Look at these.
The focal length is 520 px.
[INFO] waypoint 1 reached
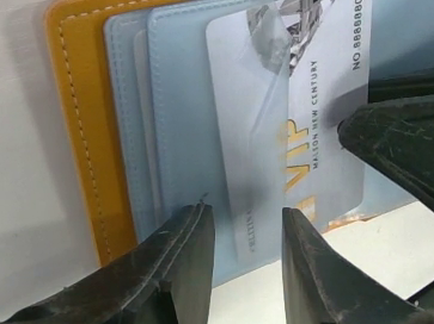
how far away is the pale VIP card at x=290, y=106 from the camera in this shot 14.8 cm
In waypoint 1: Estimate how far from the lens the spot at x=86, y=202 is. 13.9 cm
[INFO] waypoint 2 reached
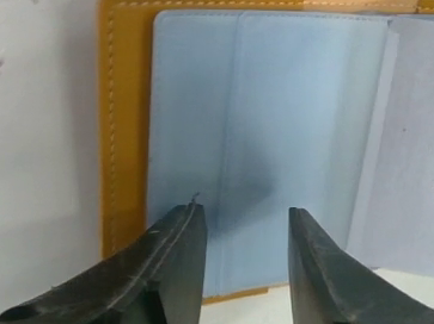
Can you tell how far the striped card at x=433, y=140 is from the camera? 16.2 cm
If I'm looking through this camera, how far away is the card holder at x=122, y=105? 14.1 cm
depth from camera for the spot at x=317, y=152 16.5 cm
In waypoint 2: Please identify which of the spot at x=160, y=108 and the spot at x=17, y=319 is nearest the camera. the spot at x=17, y=319
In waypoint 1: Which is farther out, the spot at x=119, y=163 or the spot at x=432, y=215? the spot at x=432, y=215
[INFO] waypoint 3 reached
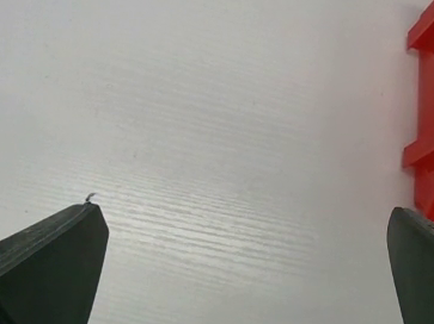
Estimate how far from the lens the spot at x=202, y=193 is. 33.0 cm
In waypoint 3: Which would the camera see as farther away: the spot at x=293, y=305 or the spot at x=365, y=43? the spot at x=365, y=43
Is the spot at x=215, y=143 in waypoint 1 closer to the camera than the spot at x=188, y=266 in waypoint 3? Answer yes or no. yes
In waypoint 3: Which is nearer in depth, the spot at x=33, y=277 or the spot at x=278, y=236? the spot at x=33, y=277
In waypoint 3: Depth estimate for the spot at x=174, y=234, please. 32.2 cm
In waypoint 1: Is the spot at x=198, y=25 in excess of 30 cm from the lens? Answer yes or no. no
